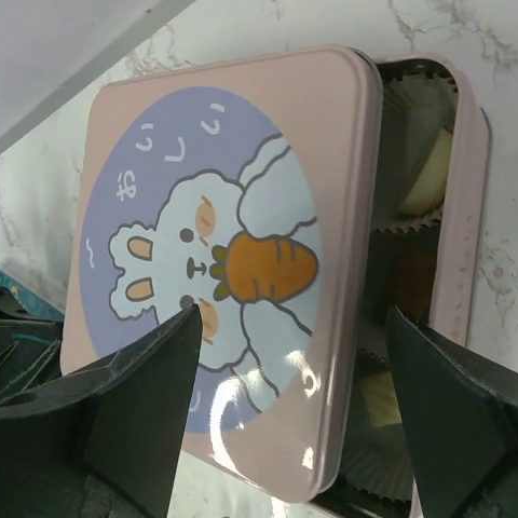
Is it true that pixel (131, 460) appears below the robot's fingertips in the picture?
yes

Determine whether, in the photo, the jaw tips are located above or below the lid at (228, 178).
below

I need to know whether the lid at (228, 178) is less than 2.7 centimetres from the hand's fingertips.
no

